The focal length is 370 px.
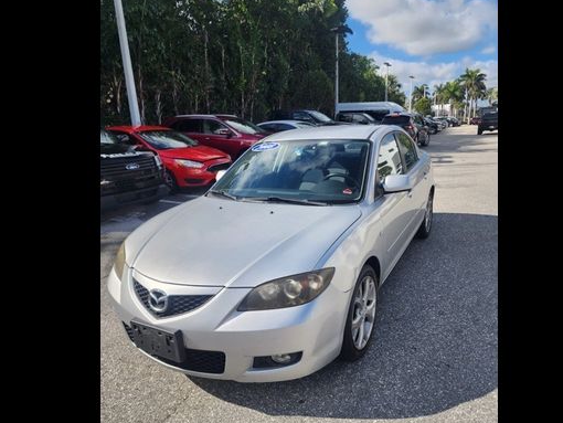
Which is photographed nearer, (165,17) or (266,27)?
(165,17)

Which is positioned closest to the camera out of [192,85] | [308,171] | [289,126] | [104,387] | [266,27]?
[104,387]

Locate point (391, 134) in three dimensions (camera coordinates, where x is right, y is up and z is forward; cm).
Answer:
(111, 78, 369)

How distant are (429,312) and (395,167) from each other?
136 cm

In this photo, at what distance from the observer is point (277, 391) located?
7.02ft

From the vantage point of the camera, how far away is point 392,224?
2.95 metres

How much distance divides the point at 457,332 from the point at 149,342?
208cm

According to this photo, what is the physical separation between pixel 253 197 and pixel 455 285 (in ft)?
6.71

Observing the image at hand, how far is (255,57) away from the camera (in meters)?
19.4

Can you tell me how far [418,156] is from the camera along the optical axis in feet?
14.9

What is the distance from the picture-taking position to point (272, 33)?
823 inches

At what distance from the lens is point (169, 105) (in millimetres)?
16600

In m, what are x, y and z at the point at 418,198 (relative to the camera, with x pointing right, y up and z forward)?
(1.49, 0.14, 3.93)

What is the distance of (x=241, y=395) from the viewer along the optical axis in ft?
7.00

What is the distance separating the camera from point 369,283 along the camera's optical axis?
247 cm

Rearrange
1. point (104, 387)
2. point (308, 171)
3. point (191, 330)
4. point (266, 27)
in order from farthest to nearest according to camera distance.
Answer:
point (266, 27) → point (308, 171) → point (104, 387) → point (191, 330)

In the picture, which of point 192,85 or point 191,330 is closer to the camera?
point 191,330

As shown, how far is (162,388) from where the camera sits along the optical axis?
7.40 feet

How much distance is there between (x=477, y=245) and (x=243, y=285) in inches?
142

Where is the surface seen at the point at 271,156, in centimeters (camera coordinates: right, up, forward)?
(-9, 51, 342)

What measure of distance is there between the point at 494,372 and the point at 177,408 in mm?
1889

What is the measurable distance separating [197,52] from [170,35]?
1.80 m

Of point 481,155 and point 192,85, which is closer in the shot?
point 481,155
